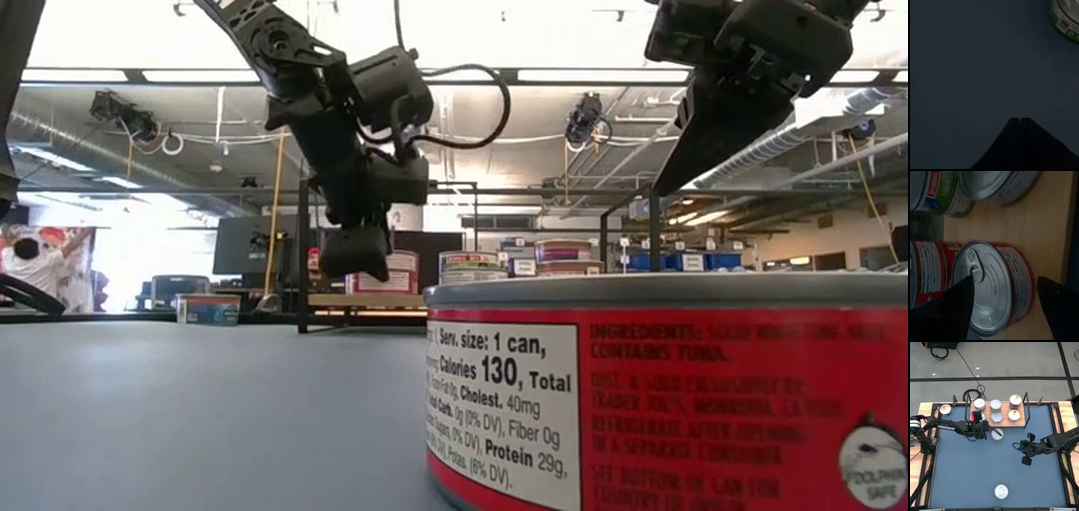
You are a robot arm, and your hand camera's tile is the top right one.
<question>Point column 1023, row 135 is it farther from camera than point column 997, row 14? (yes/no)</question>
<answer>No.</answer>
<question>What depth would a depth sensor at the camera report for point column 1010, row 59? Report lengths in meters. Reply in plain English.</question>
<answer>Roughly 0.253 meters.</answer>
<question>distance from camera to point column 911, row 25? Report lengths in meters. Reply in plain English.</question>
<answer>It's 0.263 meters away.</answer>
